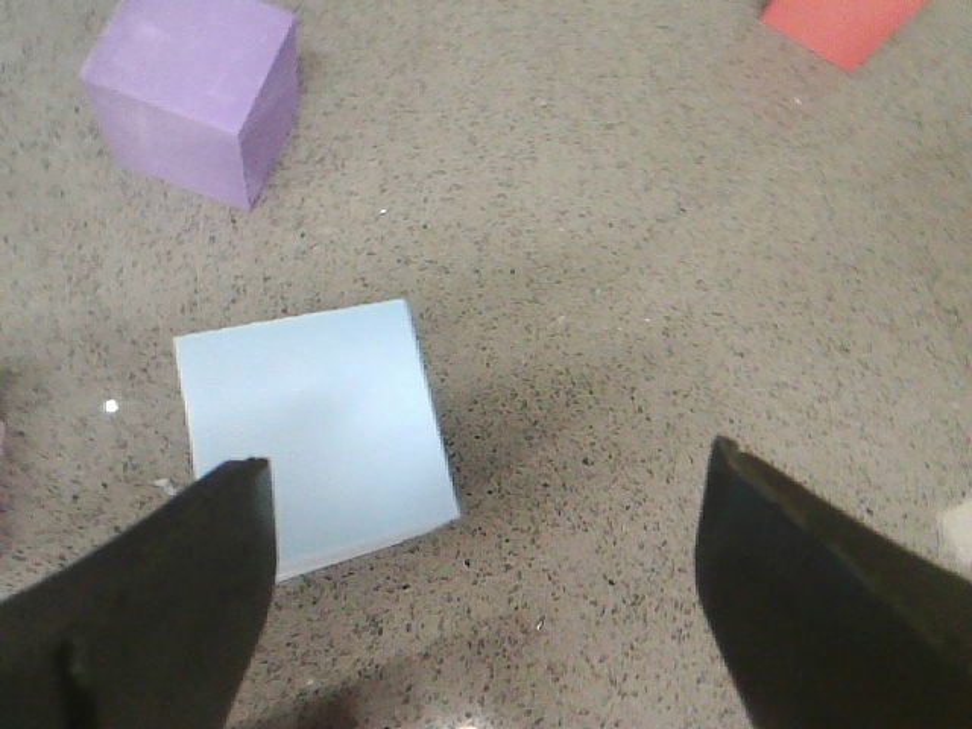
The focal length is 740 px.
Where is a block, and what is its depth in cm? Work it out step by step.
Position in the image: (322, 394)
Endpoints: (284, 320), (344, 560)
Size in pixels = √((344 − 284)² + (560 − 320)²) = 247 px
Actual size ≈ 6.2 cm
Distance = focal length × actual size ÷ size in pixels = 740 × 6.2 ÷ 247 = 18.6 cm
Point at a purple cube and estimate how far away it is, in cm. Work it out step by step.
Position in the image: (190, 79)
Endpoints: (93, 49), (293, 119)
Size in pixels = √((293 − 93)² + (119 − 49)²) = 212 px
Actual size ≈ 8.4 cm
Distance = focal length × actual size ÷ size in pixels = 740 × 8.4 ÷ 212 = 29.3 cm
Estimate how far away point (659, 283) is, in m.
0.364
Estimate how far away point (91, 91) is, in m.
0.274
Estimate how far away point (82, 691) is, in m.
0.065
